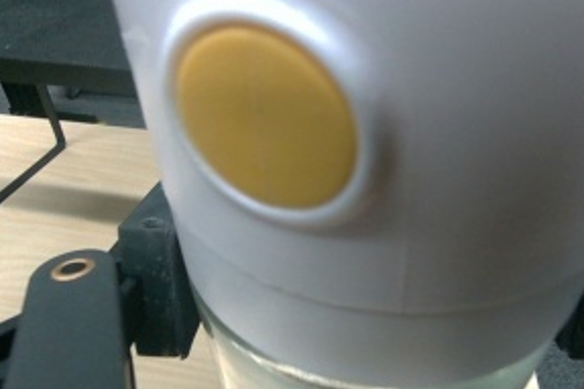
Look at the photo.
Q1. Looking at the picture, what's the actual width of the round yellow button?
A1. 0.8 in.

